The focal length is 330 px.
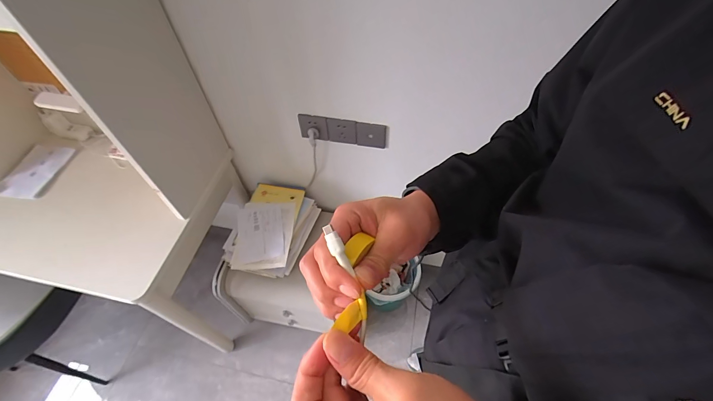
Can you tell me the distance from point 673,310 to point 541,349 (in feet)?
0.290

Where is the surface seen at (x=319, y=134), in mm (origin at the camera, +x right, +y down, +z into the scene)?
(-110, -195, 972)

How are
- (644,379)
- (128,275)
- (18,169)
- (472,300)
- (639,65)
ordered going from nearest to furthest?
(644,379)
(639,65)
(472,300)
(128,275)
(18,169)

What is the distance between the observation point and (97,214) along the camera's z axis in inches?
37.14

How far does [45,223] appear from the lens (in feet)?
3.041

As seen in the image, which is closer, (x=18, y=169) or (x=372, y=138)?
(x=372, y=138)

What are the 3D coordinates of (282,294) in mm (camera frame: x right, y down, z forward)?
(-251, 319, 1118)

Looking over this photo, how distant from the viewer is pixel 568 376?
0.216 meters

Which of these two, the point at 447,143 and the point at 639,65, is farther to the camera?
the point at 447,143

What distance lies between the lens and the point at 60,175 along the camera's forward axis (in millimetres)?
1020

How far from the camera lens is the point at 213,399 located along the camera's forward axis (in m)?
1.283

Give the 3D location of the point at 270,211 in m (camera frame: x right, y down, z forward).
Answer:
(-0.294, 0.036, 1.124)

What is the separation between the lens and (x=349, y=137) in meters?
0.964

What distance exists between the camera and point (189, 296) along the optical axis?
5.114 feet

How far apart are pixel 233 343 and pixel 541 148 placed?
1423 millimetres

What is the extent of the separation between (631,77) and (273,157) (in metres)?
1.148

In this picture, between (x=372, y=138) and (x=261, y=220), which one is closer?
(x=372, y=138)

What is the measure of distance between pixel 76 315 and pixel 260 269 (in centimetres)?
97.8

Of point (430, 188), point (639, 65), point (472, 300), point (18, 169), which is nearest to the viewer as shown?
point (639, 65)

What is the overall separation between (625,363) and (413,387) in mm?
121

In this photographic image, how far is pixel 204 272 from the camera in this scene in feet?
5.305

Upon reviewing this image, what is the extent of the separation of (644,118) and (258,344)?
147.6 centimetres

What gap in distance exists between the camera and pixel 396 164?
3.287ft
